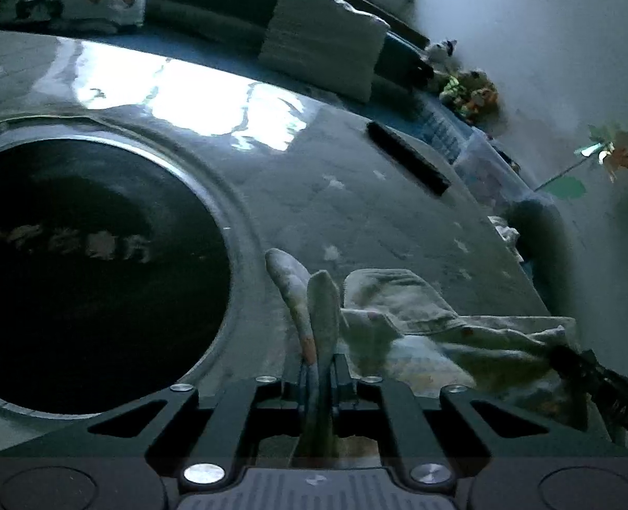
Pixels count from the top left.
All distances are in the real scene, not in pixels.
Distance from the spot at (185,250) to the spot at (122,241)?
Roughly 4.6 cm.
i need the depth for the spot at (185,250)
Roughly 26.3 cm.
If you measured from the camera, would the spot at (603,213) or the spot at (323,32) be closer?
The spot at (603,213).
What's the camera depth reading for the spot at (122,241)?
Roughly 23.9 cm.
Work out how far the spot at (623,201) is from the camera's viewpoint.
Roughly 113.7 cm.
